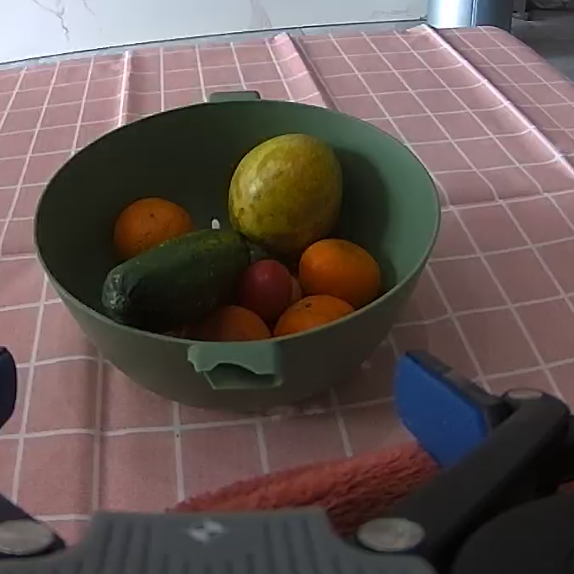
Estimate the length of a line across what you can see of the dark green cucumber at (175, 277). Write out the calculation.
Actual size ≈ 3.6 cm
Edge pixels: (161, 243), (195, 323)
Size in pixels = √((195 - 161)² + (323 - 243)²) = 87 px
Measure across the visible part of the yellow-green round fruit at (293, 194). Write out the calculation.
Actual size ≈ 6.0 cm
Edge pixels: (230, 182), (340, 204)
Size in pixels = √((340 - 230)² + (204 - 182)²) = 112 px
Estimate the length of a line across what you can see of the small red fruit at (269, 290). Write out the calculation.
Actual size ≈ 2.7 cm
Edge pixels: (243, 272), (289, 305)
Size in pixels = √((289 - 243)² + (305 - 272)²) = 57 px
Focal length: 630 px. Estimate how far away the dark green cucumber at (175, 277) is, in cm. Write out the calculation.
Distance = focal length · actual size / size in pixels = 630 · 3.6 / 87 = 26.1 cm
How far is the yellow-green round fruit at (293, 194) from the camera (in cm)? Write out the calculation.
Distance = focal length · actual size / size in pixels = 630 · 6.0 / 112 = 33.8 cm
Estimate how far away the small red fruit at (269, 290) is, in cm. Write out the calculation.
Distance = focal length · actual size / size in pixels = 630 · 2.7 / 57 = 29.8 cm
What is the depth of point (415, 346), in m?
0.31
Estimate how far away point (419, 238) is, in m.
0.30
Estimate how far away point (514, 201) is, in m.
0.41
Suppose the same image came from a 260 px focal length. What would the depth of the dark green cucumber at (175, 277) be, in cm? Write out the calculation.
Distance = focal length · actual size / size in pixels = 260 · 3.6 / 87 = 10.8 cm
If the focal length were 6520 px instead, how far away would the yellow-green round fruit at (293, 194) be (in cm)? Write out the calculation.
Distance = focal length · actual size / size in pixels = 6520 · 6.0 / 112 = 349.3 cm
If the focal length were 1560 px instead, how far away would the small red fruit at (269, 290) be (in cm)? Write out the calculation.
Distance = focal length · actual size / size in pixels = 1560 · 2.7 / 57 = 73.9 cm
